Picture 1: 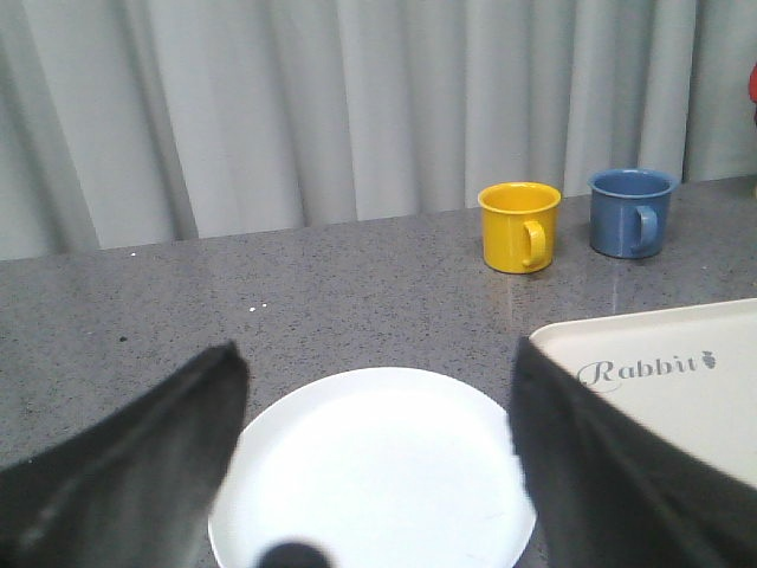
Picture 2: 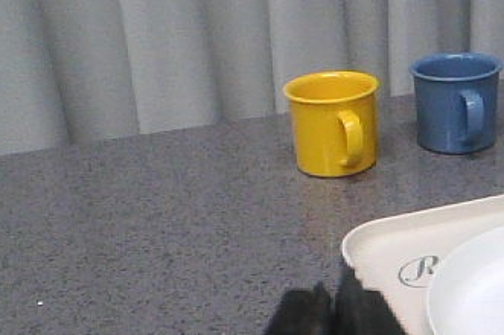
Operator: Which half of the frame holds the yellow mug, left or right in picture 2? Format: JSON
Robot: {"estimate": "right"}
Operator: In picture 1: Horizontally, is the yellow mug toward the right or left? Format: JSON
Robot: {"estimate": "right"}
